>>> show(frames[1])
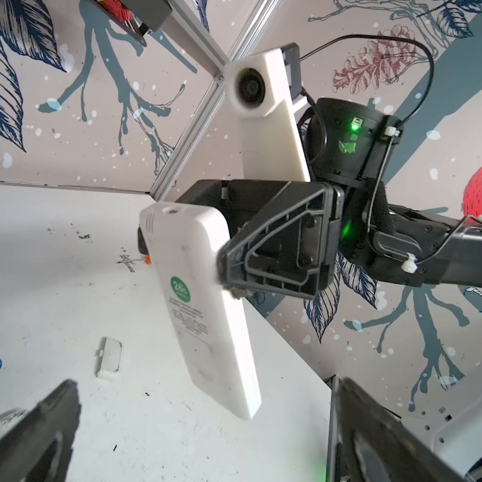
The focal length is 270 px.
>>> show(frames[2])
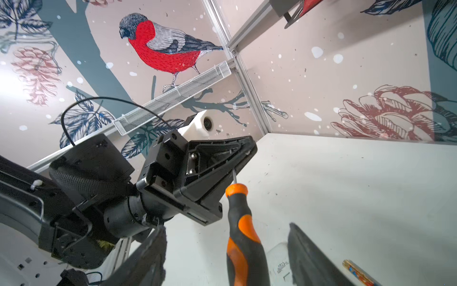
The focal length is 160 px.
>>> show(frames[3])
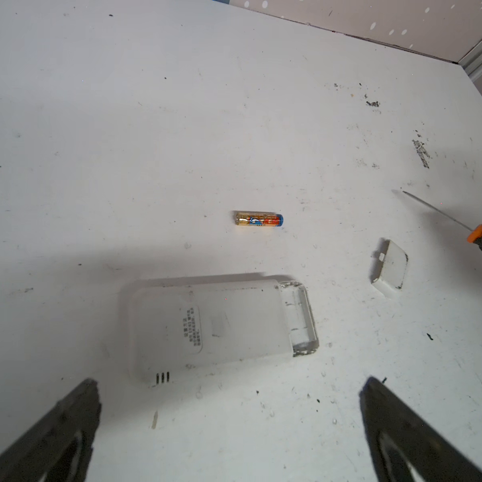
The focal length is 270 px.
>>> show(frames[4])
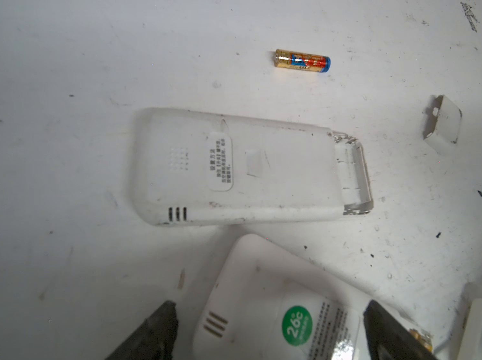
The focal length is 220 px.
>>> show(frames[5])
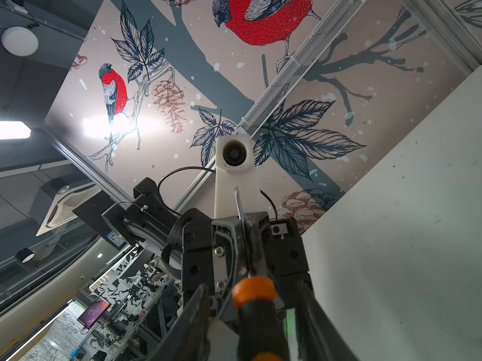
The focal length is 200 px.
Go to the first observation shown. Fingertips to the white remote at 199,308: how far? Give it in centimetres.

5 cm

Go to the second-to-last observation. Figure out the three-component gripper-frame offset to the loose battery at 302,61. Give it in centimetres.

Right by 3 cm / up by 9 cm / forward by 11 cm

